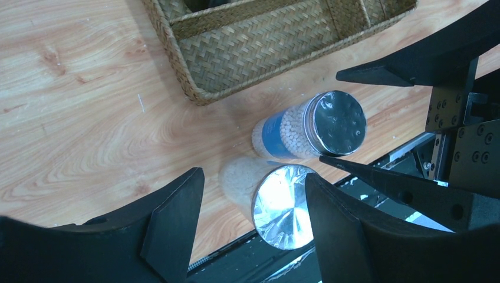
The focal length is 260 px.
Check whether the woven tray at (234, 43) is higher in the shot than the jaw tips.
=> Yes.
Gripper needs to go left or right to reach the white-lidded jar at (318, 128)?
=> Right.
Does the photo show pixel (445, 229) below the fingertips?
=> Yes.
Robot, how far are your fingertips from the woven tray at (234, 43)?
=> 243 millimetres.
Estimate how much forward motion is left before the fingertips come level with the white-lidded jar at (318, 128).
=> 64 millimetres.
